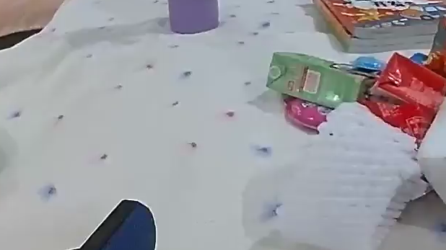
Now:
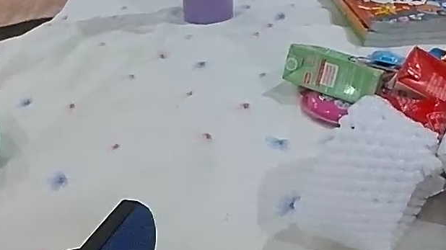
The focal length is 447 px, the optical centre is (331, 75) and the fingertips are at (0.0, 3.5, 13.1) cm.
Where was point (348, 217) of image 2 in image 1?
[329, 221]
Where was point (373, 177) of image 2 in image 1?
[352, 182]
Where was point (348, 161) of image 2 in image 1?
[328, 166]
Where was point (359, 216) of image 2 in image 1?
[339, 221]
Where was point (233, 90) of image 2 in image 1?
[218, 99]
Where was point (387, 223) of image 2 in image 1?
[367, 227]
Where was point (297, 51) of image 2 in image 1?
[280, 59]
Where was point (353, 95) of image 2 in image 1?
[335, 101]
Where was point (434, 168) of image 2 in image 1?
[412, 172]
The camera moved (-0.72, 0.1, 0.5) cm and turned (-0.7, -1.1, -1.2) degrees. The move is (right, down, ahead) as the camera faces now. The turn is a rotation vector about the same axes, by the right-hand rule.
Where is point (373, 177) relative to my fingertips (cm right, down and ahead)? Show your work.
Match in image 1: (352, 182)
Lens distortion: small
Without the rotation = (352, 182) rotated by (0.7, 1.1, 1.2) degrees = (358, 177)
Disparity in x = 358 - 373 = -15 px
Pixels from centre = 358 - 331 = 27 px
Depth = (focal length * move right - pixels from centre * move ahead) / disparity = (447 * (-0.72) - 27 * 0.5) / (-15) = (-321.84 - 13.5) / (-15) = -335.34 / (-15) = 22.4 cm
Right of the camera = (x - centre x) * depth / focal length = (373 - 331) * 22.4 / 447 = 2.1 cm
Down from the camera = (y - centre y) * depth / focal length = (177 - 75) * 22.4 / 447 = 5.1 cm
From the fingertips = (right, down, depth) - fingertips = (2.1, 5.1, 22.4) - (0.0, 3.5, 13.1) = (2.1, 1.6, 9.3) cm
Between the fingers? no
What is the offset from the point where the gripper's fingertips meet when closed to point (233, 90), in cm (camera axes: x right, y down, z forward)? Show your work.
Match in image 1: (218, 99)
Lens distortion: small
Without the rotation = (218, 99) rotated by (0.7, 1.1, 1.2) degrees = (227, 91)
Disparity in x = 227 - 233 = -6 px, too small to triangulate
Depth by eye ≈ 38.3 cm
Right of the camera ≈ -8.6 cm
Down from the camera ≈ 1.3 cm
From the fingertips = (right, down, depth) - fingertips = (-8.6, 1.3, 38.3) - (0.0, 3.5, 13.1) = (-8.6, -2.2, 25.2) cm
Between the fingers? no
